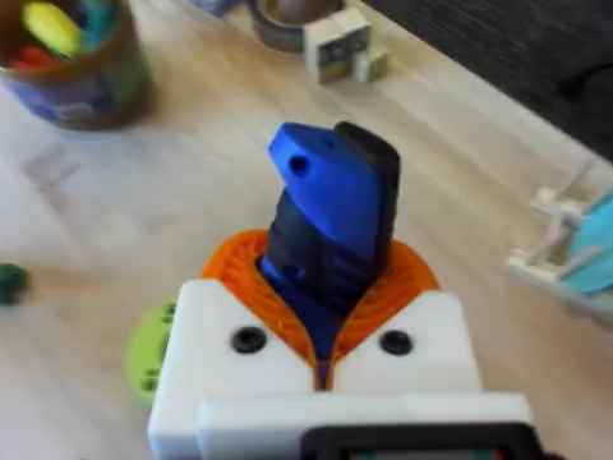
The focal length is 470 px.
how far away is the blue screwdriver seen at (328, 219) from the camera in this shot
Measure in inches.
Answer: 6.0 inches
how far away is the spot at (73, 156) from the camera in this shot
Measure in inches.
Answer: 18.7 inches
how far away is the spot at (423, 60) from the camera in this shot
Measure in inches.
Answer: 20.8 inches
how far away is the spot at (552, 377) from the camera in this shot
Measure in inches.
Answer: 14.4 inches
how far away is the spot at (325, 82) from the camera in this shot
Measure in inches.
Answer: 20.1 inches
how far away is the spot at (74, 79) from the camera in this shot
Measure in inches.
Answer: 16.2 inches
